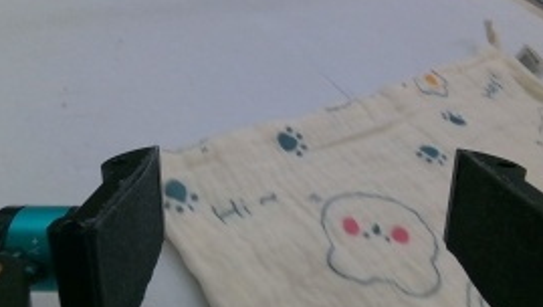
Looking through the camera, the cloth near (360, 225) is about 19 centimeters away.
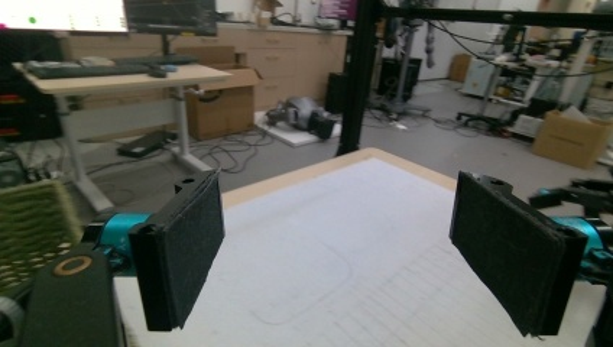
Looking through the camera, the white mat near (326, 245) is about 45 centimeters away.
